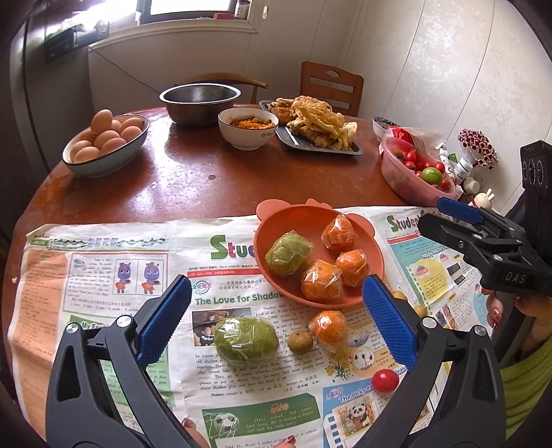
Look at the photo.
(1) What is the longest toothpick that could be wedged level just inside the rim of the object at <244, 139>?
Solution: 107 mm
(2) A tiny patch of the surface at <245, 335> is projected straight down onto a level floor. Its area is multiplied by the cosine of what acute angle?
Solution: 16°
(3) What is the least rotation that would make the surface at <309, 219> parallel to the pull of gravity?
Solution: 50°
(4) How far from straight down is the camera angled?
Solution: 42°
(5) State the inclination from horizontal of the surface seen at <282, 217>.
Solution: 45°
